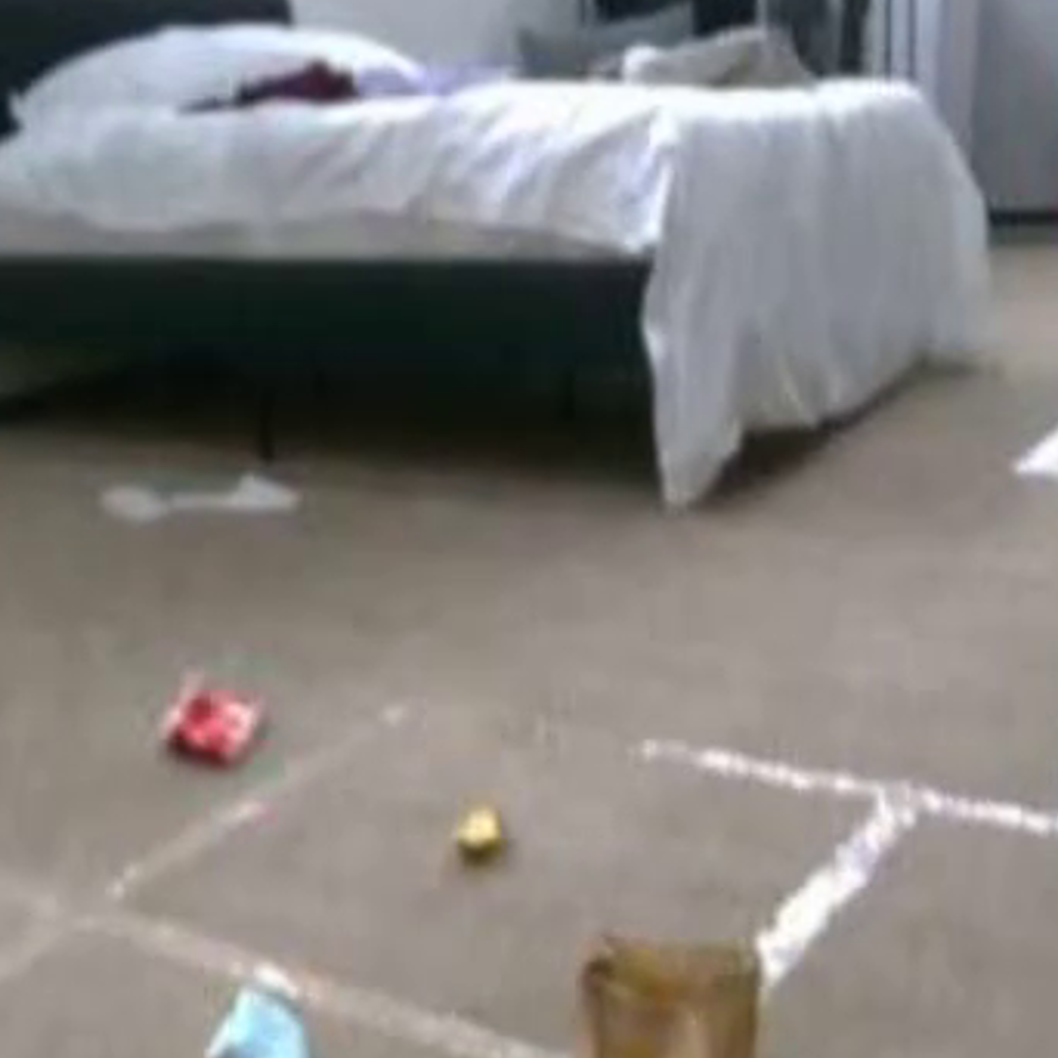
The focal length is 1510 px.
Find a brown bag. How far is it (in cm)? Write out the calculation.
Pixel: (666, 1006)
Edge pixels: (583, 1033), (756, 1033)
Span in pixels = 756 - 583 = 173 px
Real span ~ 12.8 cm
Depth = focal length * real span / span in pixels = 1510 * 12.8 / 173 = 111.7 cm
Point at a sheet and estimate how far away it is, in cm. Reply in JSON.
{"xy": [802, 218], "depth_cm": 291.6}
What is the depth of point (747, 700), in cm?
187.3
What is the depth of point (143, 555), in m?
2.650
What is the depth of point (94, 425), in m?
3.814
